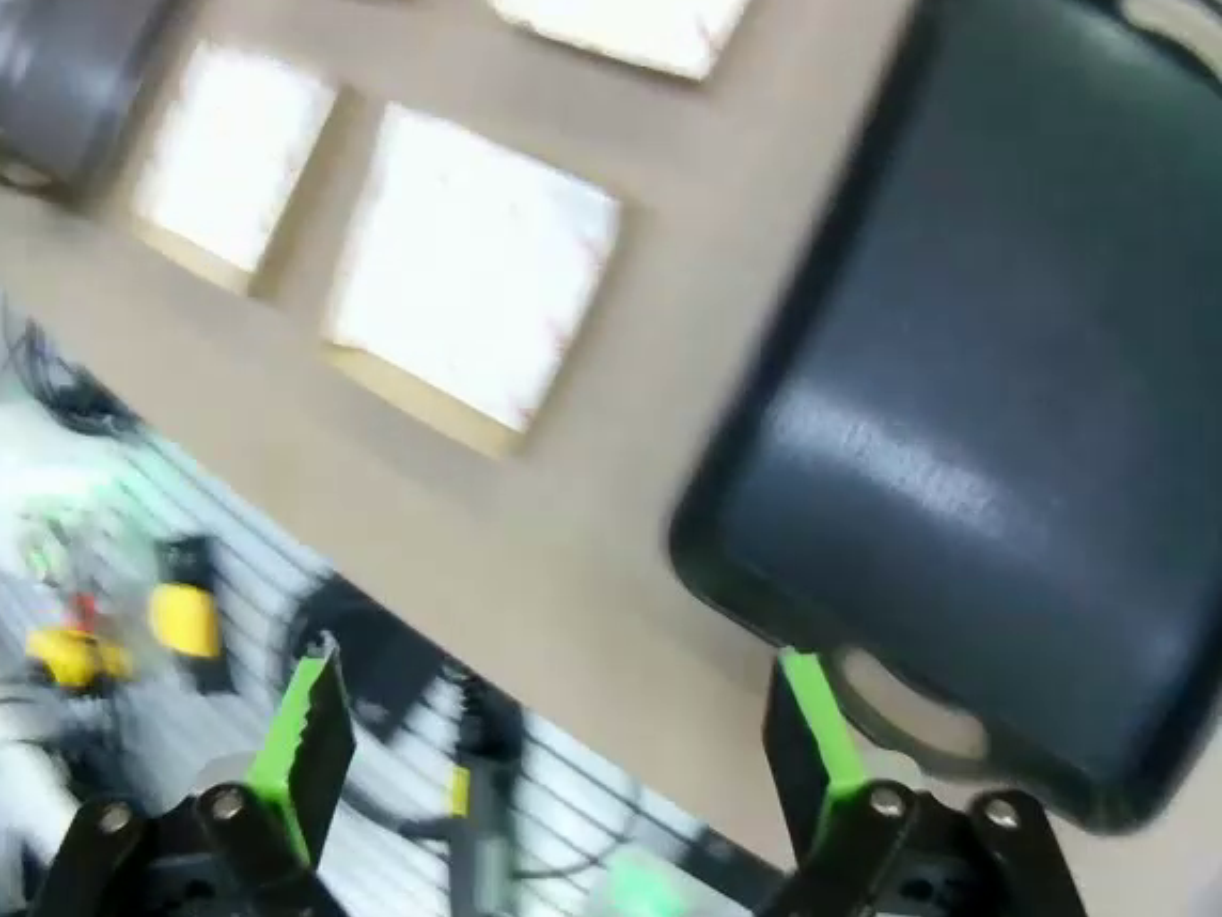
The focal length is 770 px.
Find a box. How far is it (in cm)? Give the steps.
Position in the image: (475, 259)
Edges: (400, 407), (513, 153)
Span in the image = sqrt((513 - 400)^2 + (407 - 153)^2) = 278 px
True span: about 14.8 cm
Distance from the camera = focal length * true span / span in the image = 770 * 14.8 / 278 = 41.0 cm
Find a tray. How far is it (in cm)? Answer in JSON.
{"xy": [988, 358], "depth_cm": 31.3}
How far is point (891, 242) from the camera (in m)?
0.326
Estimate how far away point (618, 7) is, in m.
0.371
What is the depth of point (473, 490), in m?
0.414
